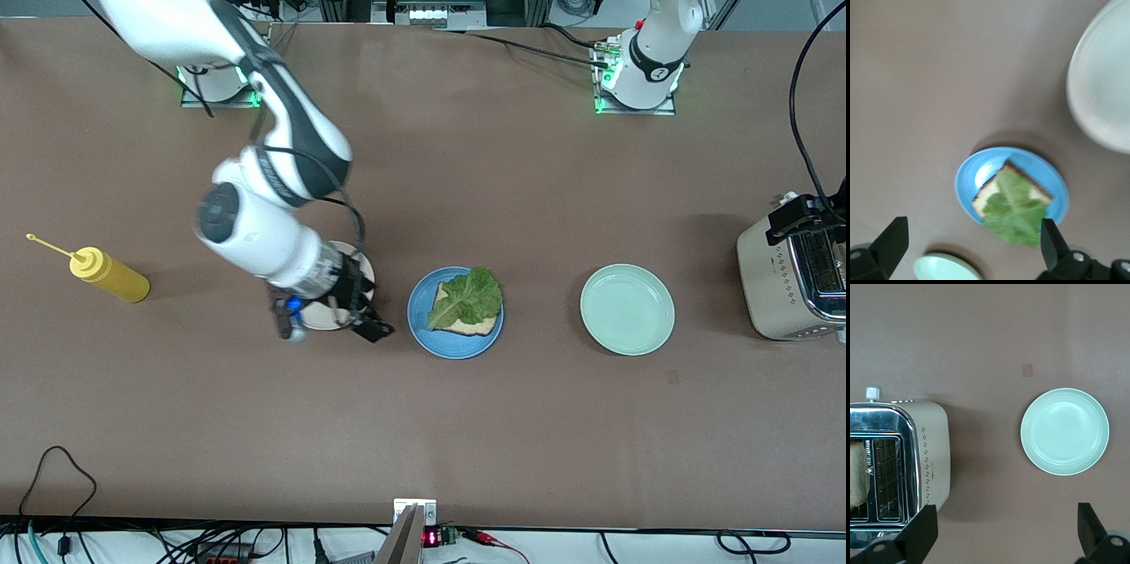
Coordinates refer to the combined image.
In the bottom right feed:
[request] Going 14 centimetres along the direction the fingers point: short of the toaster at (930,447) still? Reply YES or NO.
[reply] YES
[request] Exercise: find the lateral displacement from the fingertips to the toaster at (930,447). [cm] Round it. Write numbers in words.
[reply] sixteen centimetres left
